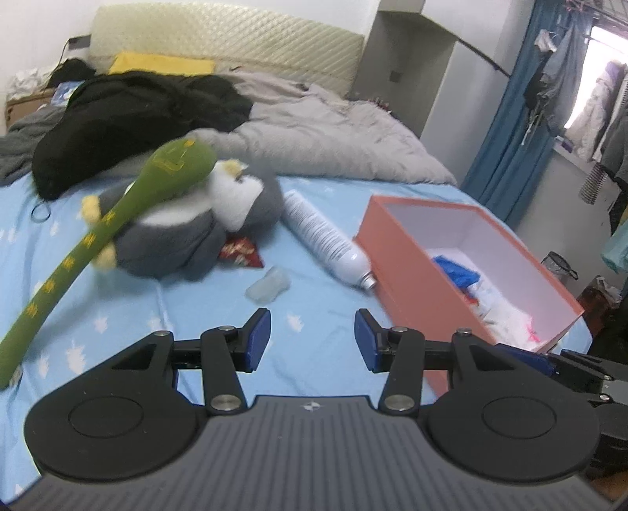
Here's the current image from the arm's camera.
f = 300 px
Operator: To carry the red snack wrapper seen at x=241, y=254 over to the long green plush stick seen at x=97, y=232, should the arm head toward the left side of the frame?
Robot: Yes.
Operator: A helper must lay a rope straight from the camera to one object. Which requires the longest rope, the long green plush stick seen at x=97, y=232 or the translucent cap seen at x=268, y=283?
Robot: The translucent cap.
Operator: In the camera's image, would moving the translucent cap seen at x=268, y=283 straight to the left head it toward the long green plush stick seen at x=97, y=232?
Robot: Yes.
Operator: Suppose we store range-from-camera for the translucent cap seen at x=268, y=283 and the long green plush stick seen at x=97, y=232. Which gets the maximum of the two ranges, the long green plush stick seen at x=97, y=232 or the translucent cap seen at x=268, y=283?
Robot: The translucent cap.
